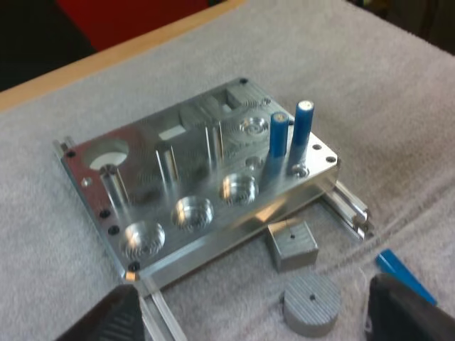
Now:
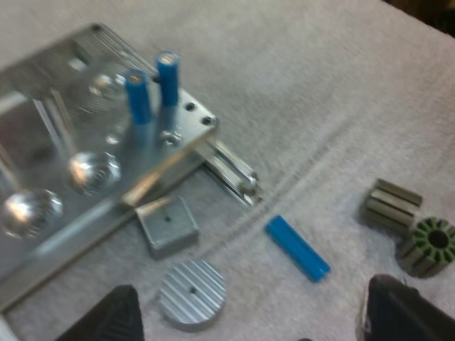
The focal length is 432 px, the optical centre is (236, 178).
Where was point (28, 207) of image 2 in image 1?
[189, 210]
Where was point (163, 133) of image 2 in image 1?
[294, 165]
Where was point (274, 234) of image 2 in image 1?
[384, 265]
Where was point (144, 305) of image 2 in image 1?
[268, 307]
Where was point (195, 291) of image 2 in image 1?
[315, 298]
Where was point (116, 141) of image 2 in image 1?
[256, 168]
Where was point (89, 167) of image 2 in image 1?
[235, 186]
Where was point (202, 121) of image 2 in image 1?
[327, 160]
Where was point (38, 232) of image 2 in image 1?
[193, 231]
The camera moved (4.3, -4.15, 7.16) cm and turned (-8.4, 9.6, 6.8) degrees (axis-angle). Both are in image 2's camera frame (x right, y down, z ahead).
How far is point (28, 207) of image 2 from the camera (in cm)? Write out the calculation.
Match in image 1: (189, 210)
Lens distortion: small
With the camera's turn undone = (189, 210) rotated by (8.4, -9.6, -6.8) degrees = (114, 156)
Shift in x = 114 − 28 = 86 px
Pixels from centre = 114 − 236 = -122 px
Depth = (focal length × move right − pixels from centre × move ahead) ÷ shift = (432 × 4.3 − (-122) × 7.16) ÷ 86 = (1857.6 − (-873.52)) ÷ 86 = 2731.12 ÷ 86 = 31.8 cm
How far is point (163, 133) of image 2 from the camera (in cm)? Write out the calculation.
Match in image 1: (294, 165)
Lens distortion: small
With the camera's turn undone = (294, 165) rotated by (8.4, -9.6, -6.8) degrees = (216, 99)
Shift in x = 216 − 163 = 53 px
Pixels from centre = 216 − 236 = -20 px
Depth = (focal length × move right − pixels from centre × move ahead) ÷ shift = (432 × 4.3 − (-20) × 7.16) ÷ 53 = (1857.6 − (-143.2)) ÷ 53 = 2000.8 ÷ 53 = 37.8 cm
